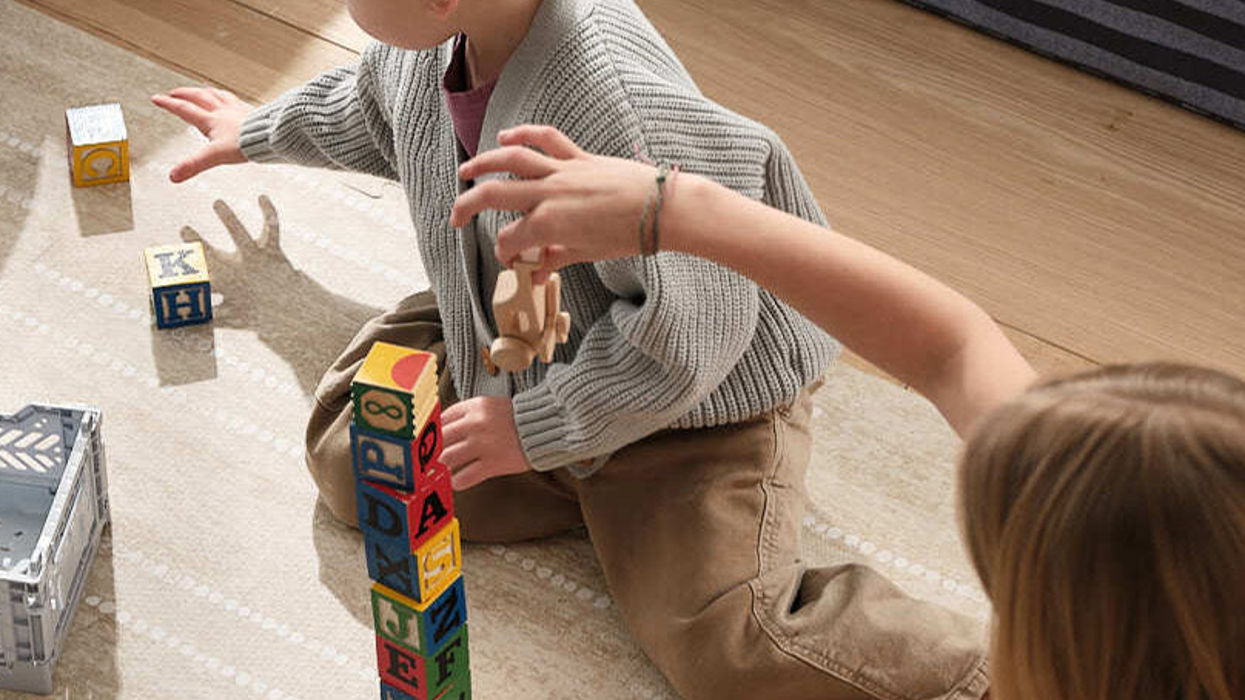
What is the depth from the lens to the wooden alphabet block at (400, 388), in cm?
155.1
